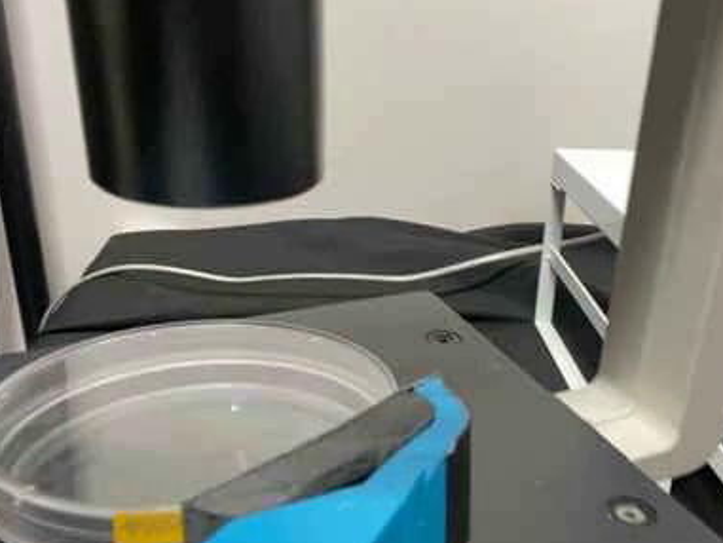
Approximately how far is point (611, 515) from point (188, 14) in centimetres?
14.1

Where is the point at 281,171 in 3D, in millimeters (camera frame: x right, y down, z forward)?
(-15, -19, 164)

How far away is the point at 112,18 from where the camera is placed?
15.1 cm

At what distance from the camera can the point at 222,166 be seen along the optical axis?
15.8cm

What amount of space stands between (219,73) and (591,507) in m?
0.128

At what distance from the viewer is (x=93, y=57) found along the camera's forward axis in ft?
0.514

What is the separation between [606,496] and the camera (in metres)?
0.201

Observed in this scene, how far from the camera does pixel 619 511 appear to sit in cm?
19.6

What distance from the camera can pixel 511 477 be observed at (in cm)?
20.8

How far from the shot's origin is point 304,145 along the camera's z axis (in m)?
0.166

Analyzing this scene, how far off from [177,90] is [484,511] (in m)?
0.114

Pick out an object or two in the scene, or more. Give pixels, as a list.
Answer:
- petri dish (150, 530)

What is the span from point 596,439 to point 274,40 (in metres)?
0.134

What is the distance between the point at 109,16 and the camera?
0.151 metres

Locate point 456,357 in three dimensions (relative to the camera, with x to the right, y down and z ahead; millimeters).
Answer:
(30, 27, 265)
